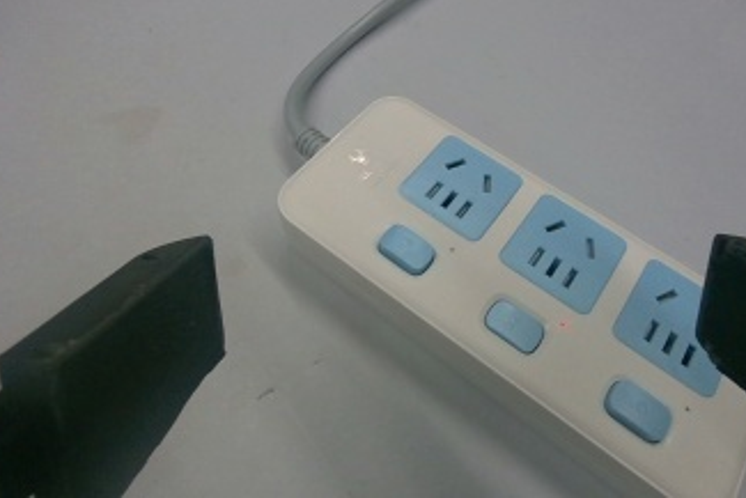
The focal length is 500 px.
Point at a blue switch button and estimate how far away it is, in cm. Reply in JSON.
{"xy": [632, 407], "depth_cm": 14.3}
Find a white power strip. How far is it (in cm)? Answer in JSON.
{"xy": [552, 306], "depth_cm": 15.8}
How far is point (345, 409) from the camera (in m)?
0.167
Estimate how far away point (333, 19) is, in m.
0.262
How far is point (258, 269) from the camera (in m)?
0.190
